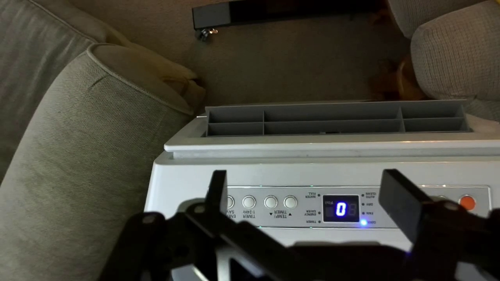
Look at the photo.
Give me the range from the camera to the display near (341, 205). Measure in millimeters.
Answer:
Its depth is about 324 millimeters.
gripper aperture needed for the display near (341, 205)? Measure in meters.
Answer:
The display near (341, 205): about 0.039 meters.
